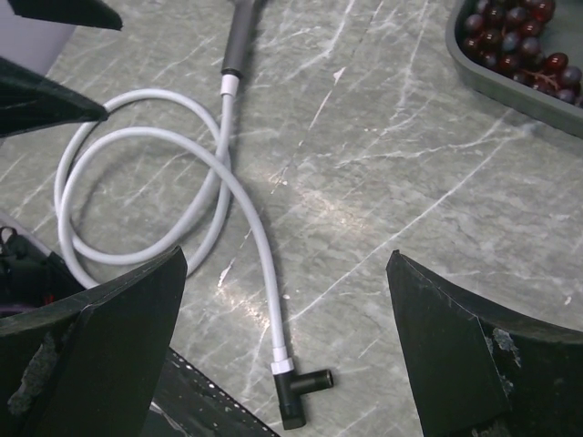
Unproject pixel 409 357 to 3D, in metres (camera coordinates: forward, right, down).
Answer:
(0.120, 0.038, 0.048)

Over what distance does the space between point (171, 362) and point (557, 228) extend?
1.543 feet

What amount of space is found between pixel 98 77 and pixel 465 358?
694mm

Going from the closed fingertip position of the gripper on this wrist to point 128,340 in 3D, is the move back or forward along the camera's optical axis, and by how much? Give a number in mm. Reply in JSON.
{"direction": "back", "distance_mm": 48}

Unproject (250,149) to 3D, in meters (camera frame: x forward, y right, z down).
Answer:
(0.487, -0.064, -0.091)

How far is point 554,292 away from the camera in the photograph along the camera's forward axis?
356 millimetres

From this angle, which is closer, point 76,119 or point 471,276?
point 76,119

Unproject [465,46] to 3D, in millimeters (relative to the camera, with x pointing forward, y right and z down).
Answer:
(395, 187, -189)

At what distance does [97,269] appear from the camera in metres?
0.51

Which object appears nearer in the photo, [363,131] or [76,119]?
[76,119]

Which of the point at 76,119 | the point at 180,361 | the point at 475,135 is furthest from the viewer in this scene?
the point at 180,361

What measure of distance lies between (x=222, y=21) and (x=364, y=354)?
51.9cm

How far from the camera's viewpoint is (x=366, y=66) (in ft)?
1.53

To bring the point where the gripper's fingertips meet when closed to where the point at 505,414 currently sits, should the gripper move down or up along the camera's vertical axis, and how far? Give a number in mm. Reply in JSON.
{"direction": "down", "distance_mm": 20}

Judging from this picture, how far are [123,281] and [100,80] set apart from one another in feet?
2.02

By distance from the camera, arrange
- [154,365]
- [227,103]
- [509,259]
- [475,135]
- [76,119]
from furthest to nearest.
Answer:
[227,103] > [475,135] > [509,259] > [76,119] > [154,365]

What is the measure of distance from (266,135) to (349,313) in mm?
255

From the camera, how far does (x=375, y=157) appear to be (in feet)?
1.44

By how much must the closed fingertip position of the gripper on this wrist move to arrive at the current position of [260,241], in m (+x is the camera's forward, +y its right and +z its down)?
(0.284, -0.040, 0.012)

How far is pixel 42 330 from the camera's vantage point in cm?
7.1

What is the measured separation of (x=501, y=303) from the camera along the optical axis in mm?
366

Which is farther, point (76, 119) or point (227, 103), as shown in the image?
point (227, 103)

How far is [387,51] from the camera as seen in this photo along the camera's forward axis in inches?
18.29

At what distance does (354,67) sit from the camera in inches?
18.59

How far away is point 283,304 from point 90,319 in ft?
1.17

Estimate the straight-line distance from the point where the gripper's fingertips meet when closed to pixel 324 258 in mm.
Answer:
282

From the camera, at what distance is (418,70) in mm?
447
